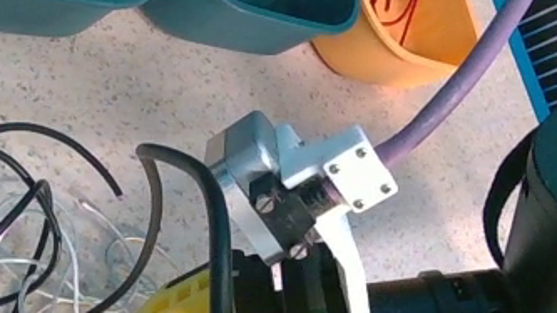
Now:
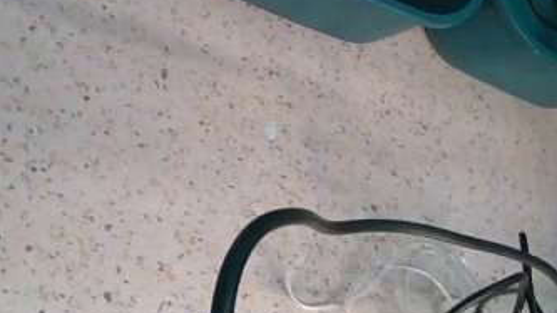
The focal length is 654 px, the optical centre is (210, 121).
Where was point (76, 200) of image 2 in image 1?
out of view
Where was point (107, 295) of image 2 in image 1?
out of view
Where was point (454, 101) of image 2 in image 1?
[181, 70]
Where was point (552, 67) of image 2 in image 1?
[256, 20]
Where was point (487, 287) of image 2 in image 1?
hidden
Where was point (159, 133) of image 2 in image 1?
out of view
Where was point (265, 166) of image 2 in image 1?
out of view
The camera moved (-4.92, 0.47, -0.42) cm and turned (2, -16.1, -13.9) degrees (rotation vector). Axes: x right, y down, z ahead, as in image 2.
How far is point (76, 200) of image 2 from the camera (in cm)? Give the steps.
Same point in image 1: out of view, so can't triangulate
Depth by eye ≈ 27.5 cm
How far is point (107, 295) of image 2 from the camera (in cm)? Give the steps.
Same point in image 1: out of view, so can't triangulate
Depth by eye ≈ 27.1 cm
